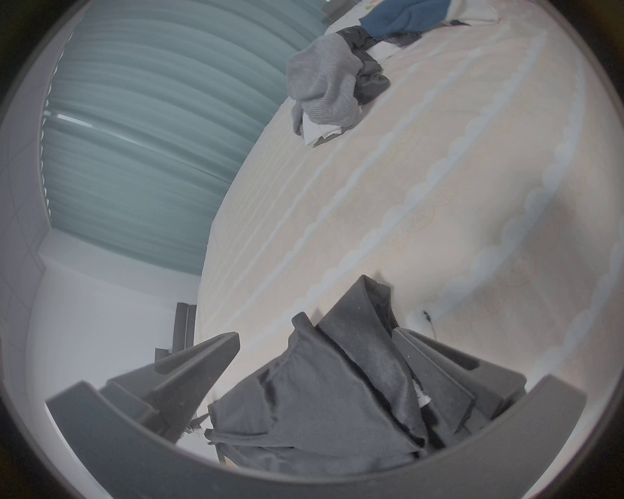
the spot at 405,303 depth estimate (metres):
0.11
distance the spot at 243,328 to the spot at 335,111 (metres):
0.40
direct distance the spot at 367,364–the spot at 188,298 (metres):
2.66
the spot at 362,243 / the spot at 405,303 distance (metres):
0.07
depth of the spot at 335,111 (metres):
0.19
